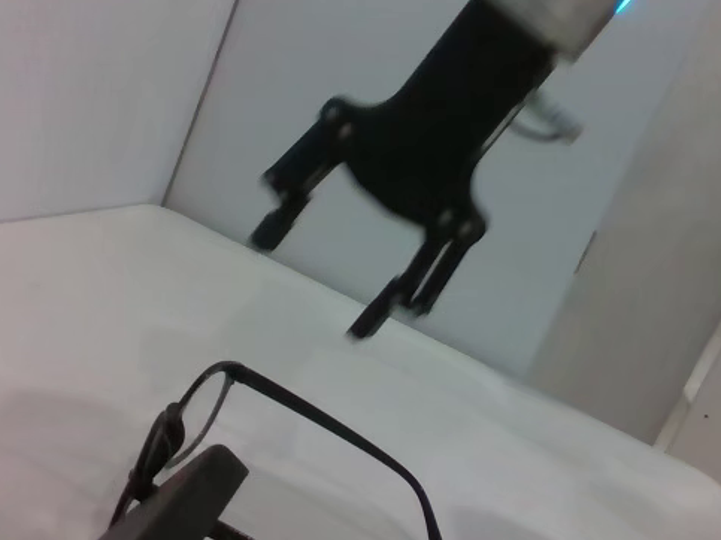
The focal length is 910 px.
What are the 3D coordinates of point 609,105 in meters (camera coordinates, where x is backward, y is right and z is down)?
(-0.793, 0.218, -0.145)

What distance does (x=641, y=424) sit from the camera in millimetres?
2005

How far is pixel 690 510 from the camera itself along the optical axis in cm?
69.1

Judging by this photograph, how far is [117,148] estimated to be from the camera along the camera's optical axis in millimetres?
754

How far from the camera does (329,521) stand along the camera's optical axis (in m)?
0.467

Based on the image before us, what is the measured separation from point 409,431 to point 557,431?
18.1 centimetres

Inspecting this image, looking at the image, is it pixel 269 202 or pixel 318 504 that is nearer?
pixel 318 504

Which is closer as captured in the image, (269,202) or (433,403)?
(433,403)

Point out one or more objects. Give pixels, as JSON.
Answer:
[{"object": "glasses", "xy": [312, 413]}]

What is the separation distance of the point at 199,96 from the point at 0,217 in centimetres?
25.8

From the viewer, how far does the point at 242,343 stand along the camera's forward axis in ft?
2.103

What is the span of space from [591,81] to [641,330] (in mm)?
1284

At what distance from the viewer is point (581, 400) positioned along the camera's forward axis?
2.021 m

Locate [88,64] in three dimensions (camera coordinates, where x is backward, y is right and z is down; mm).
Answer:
(-664, -195, -148)

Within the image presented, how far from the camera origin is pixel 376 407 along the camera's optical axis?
0.630 m

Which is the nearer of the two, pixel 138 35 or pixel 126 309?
pixel 126 309

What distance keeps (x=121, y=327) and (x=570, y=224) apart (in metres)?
0.420

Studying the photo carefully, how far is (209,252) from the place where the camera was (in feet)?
2.625
